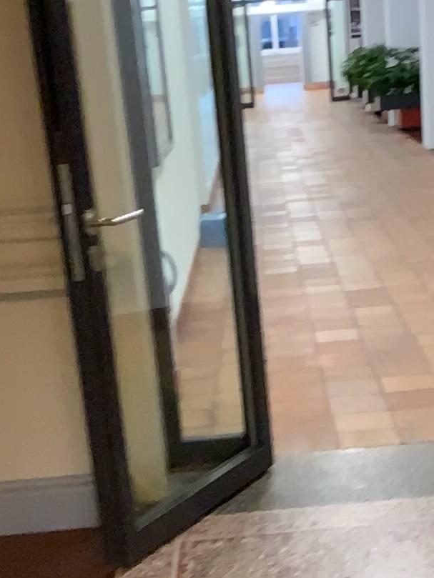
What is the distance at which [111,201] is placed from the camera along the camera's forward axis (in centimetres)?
374

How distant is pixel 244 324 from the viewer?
387 centimetres

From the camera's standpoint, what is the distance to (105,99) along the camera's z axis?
12.2 feet

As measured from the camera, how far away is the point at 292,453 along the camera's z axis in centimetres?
427

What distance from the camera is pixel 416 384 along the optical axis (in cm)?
488

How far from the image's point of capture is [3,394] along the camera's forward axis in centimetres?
372

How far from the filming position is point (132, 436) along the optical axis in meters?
4.06

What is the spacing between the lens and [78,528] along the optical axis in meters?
3.77

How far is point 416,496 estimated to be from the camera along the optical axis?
3.78 m
